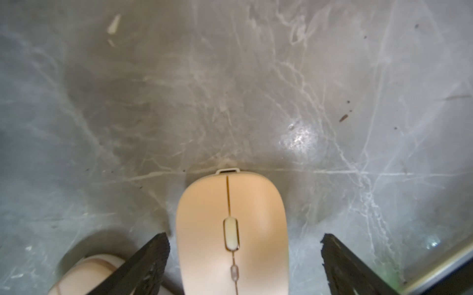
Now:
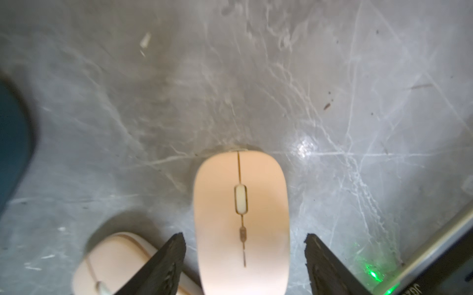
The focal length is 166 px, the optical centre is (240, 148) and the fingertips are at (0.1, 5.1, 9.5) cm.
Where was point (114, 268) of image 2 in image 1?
out of view
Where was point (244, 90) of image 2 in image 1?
[244, 94]
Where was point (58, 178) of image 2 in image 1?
[18, 194]
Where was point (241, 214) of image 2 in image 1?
[232, 251]
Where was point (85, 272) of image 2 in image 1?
out of view
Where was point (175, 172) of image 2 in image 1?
[159, 190]
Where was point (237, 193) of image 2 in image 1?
[226, 227]
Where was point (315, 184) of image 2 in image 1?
[321, 205]
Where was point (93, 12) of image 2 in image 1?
out of view
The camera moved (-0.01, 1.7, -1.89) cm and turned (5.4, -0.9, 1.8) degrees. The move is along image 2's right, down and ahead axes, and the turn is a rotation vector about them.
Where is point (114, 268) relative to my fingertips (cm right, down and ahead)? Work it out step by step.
In image 1: out of view, so can't triangulate
Depth by eye ~ 10.2 cm
Right of the camera ~ -7.7 cm
Down from the camera ~ 6.9 cm
Offset = (right, down, depth) - fingertips = (-7.7, 6.9, 10.2) - (0.1, 5.1, 9.5) = (-7.8, 1.8, 0.7) cm
Between the fingers? no
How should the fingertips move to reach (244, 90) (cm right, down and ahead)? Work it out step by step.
In image 1: (244, 94)
Lens distortion: small
With the camera's turn undone = (244, 94) rotated by (-5.4, 0.9, -1.8) degrees = (245, 111)
Disparity in y = 111 - 90 = 21 px
Pixels from centre = 111 - 148 = -37 px
Depth = (focal length * move down - pixels from centre * move ahead) / disparity = (166 * 1.7 - (-37) * (-1.89)) / 21 = (282.2 - 69.93) / 21 = 212.27 / 21 = 10.1 cm
Right of the camera ~ 0.3 cm
Down from the camera ~ -3.3 cm
Offset = (right, down, depth) - fingertips = (0.3, -3.3, 10.1) - (0.1, 5.1, 9.5) = (0.2, -8.4, 0.6) cm
Between the fingers? no
